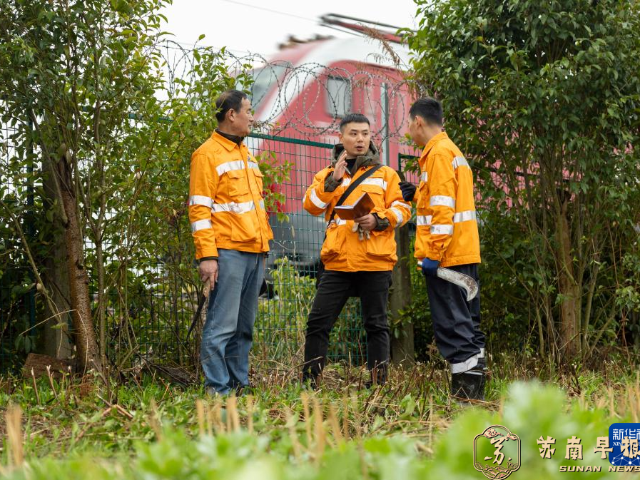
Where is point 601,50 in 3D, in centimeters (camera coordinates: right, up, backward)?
(203, 136, -531)

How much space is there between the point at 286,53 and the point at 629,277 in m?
6.31

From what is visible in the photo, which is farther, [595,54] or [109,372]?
[595,54]

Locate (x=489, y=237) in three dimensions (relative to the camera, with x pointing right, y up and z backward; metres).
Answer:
(1.37, 0.02, -5.91)

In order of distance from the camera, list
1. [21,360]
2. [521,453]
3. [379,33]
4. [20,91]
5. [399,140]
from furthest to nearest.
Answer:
[379,33] → [399,140] → [21,360] → [20,91] → [521,453]

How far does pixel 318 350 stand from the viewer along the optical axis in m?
4.71

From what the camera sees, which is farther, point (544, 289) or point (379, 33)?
point (379, 33)

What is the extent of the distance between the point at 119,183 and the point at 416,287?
3.07 metres

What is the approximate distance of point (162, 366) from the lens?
4.96 metres

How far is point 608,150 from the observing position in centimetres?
558

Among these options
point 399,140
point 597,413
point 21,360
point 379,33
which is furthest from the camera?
point 379,33

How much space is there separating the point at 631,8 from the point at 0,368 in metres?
5.20

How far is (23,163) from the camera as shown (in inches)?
186

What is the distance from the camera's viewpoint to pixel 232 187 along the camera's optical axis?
4494 millimetres

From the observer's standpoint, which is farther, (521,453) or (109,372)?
(109,372)

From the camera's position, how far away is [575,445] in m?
1.70

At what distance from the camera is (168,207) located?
4.79 metres

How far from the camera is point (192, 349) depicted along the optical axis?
517 centimetres

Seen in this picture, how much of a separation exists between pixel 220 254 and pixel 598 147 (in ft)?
10.1

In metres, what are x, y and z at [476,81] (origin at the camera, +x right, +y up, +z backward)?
(1.20, 1.21, -5.62)

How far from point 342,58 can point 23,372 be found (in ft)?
22.9

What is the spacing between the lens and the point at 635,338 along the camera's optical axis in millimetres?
6678

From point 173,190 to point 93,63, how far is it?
0.97 m
